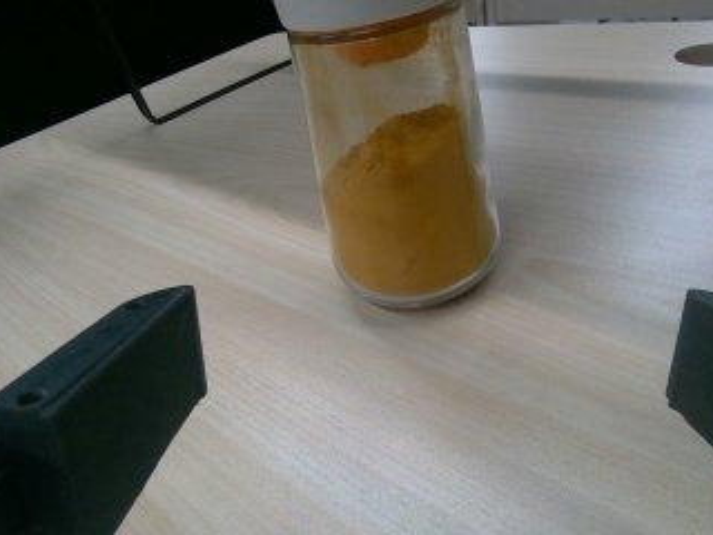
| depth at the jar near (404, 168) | 0.184 m |
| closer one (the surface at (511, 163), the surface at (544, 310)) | the surface at (544, 310) |
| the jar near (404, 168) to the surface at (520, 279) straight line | 0.083 m |
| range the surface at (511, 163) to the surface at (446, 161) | 0.142 m |
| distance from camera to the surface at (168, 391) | 0.083 m |
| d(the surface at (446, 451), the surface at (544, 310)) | 0.079 m |
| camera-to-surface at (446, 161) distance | 0.186 m |
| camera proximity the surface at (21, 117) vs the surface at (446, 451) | the surface at (446, 451) |
